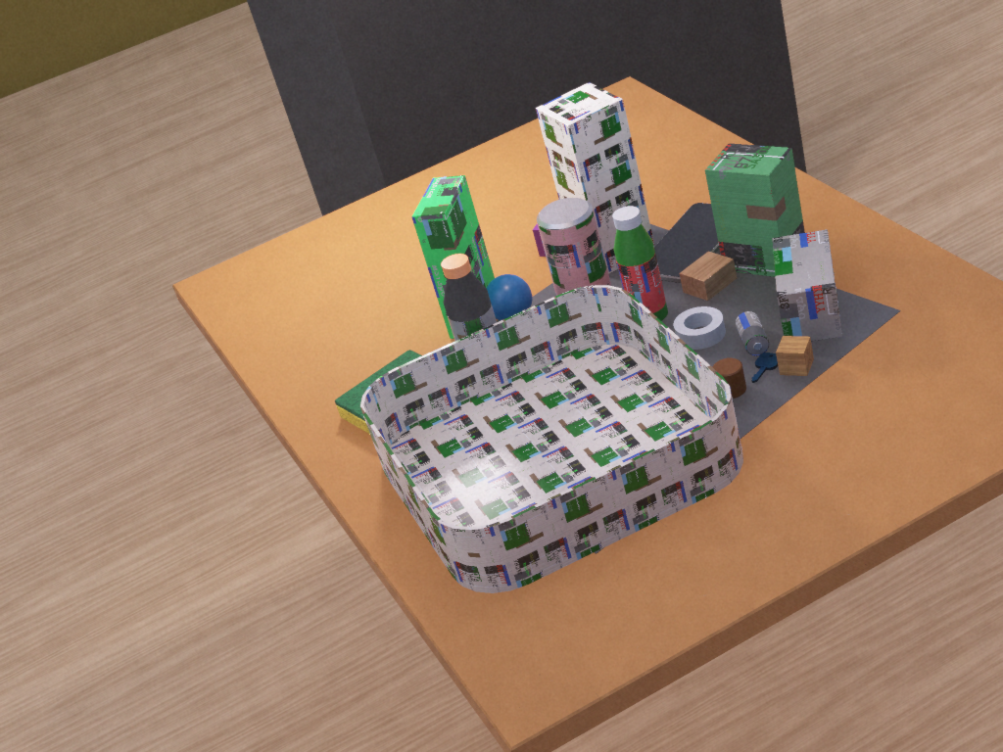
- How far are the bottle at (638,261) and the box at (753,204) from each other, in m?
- 0.15 m
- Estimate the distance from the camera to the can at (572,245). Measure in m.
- 1.82 m
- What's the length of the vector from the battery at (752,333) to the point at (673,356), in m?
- 0.10 m
